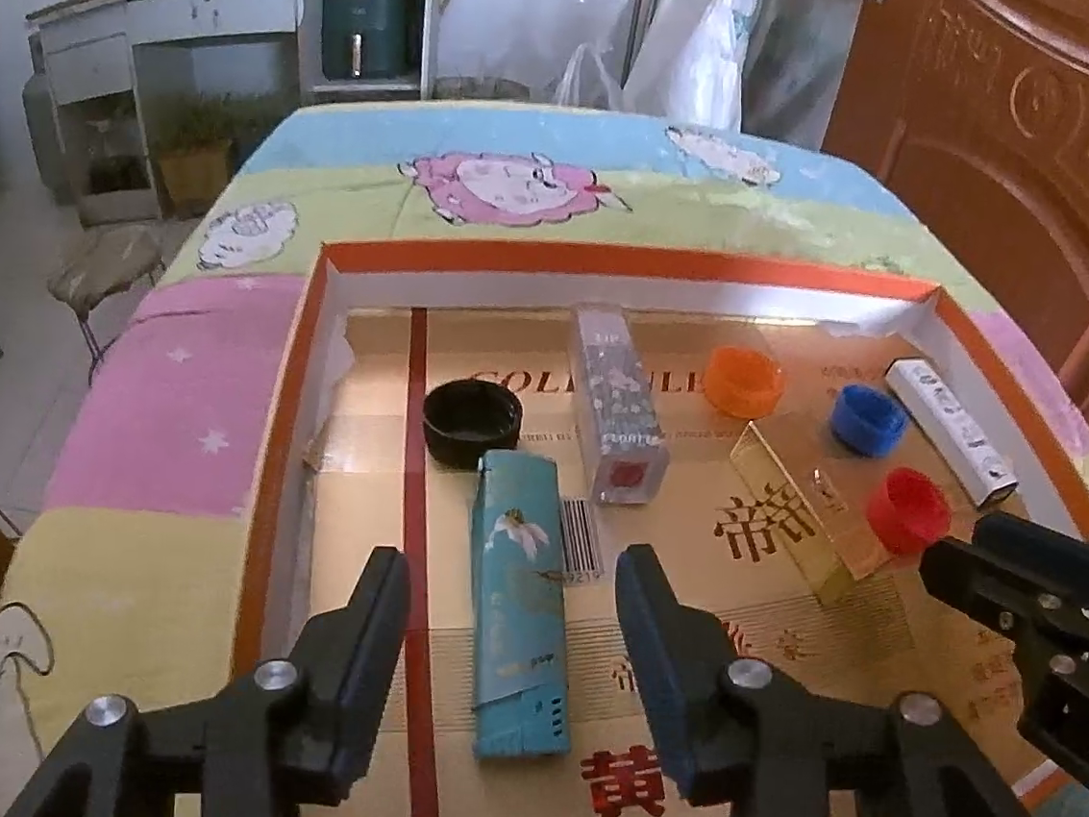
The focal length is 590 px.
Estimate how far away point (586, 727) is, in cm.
12.7
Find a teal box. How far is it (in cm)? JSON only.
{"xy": [514, 519], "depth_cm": 14.9}
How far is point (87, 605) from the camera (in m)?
0.13
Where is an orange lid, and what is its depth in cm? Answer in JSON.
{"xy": [744, 384], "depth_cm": 20.2}
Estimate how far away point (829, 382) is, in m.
0.23
